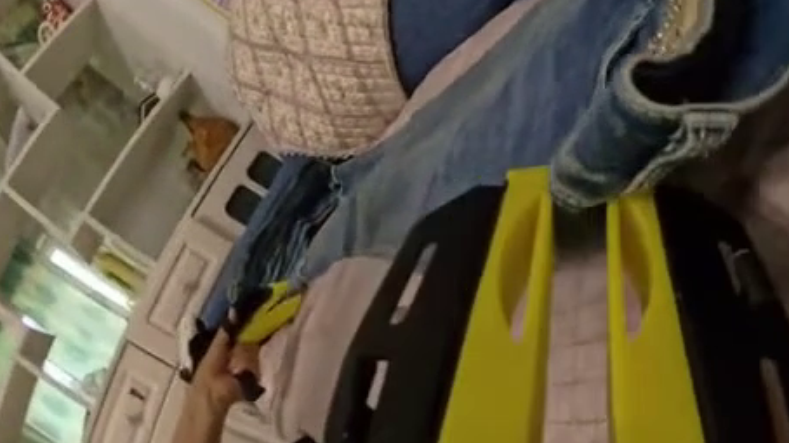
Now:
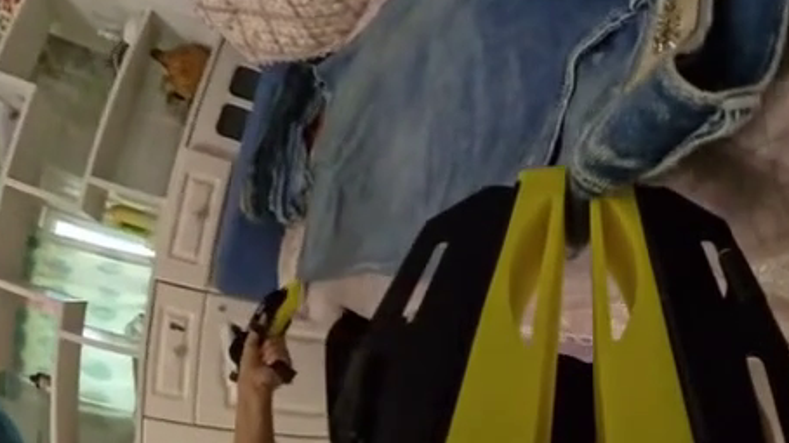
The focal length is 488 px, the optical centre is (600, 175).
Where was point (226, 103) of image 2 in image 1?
[241, 184]
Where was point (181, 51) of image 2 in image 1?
[210, 121]
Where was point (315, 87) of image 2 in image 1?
[330, 188]
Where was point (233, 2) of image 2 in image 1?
[267, 83]
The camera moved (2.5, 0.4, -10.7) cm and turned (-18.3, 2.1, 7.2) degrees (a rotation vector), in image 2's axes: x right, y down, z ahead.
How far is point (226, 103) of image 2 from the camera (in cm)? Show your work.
In image 1: (241, 184)
Lens distortion: too large to triangulate
Depth: about 192.5 cm
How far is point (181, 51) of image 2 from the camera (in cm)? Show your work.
In image 1: (210, 121)
Lens distortion: too large to triangulate
Depth: about 189.7 cm
